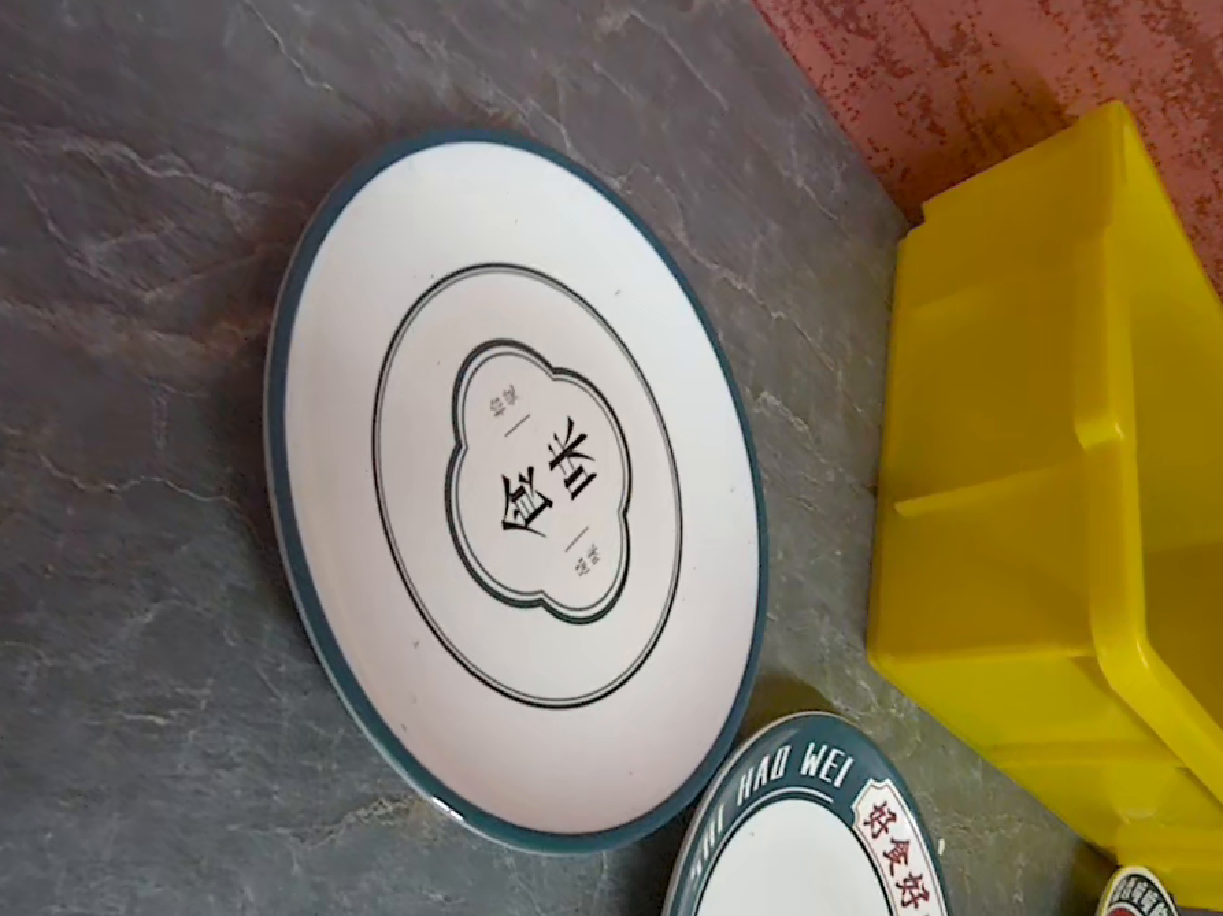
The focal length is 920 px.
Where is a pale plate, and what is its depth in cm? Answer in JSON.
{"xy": [506, 426], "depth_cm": 25.7}
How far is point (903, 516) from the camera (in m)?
0.387
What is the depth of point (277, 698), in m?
0.205
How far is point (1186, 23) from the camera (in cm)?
39.3
